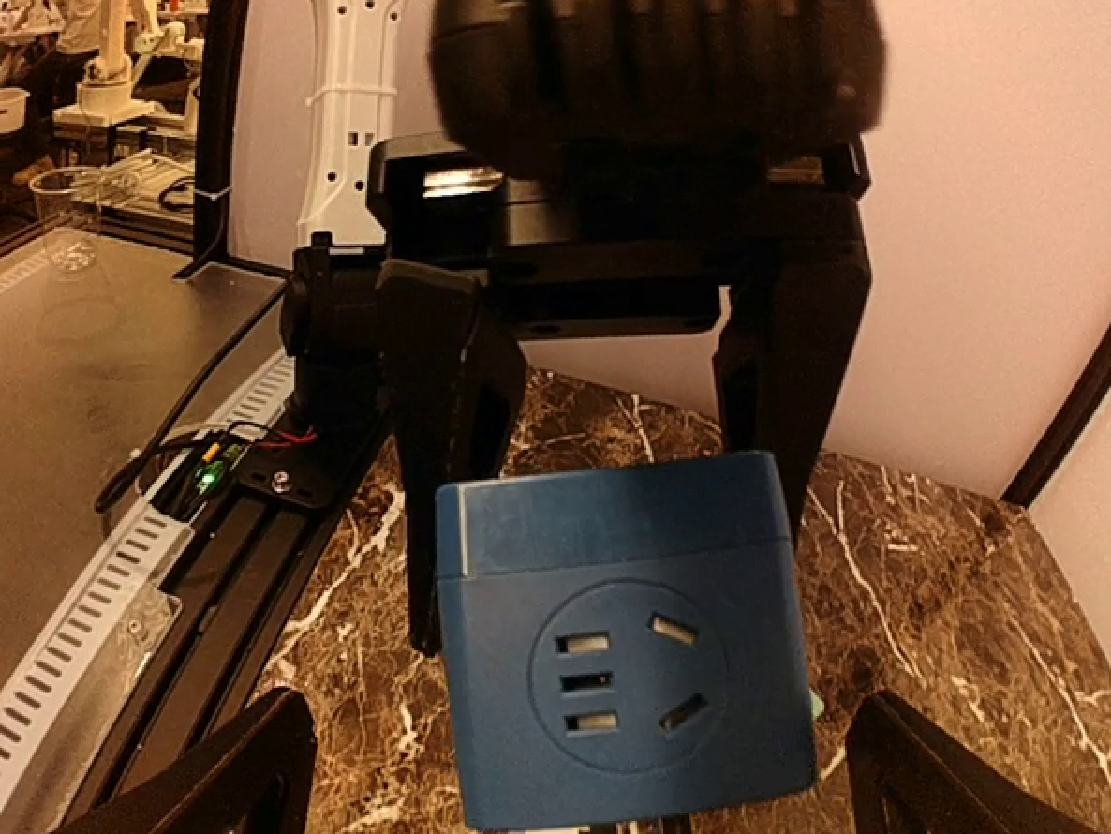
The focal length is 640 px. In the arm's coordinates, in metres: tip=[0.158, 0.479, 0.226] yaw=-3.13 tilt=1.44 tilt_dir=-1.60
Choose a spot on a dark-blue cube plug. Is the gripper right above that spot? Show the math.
Dark-blue cube plug: at (622, 632)
Spot straight below the gripper: (584, 736)
Gap right in the picture ≈ 0.001 m
Gap up in the picture ≈ 0.010 m
Picture right, in the arm's axes = (cos(yaw), sin(yaw)) = (cos(-3.13), sin(-3.13)) = (-1.000, -0.012)
Picture up, in the arm's axes = (-sin(yaw), cos(yaw)) = (0.012, -1.000)
Move = gap right × picture right + gap up × picture up = 0.001 × (-1.000, -0.012) + 0.010 × (0.012, -1.000) = (-0.001, -0.010) m
New position = tip + move = (0.158, 0.479) + (-0.001, -0.010) = (0.157, 0.469) m
Length of the move = √((-0.001)² + (-0.010)²) = 0.010 m
Lined up (within 0.02 m)? 0.010 < 0.02, so yes
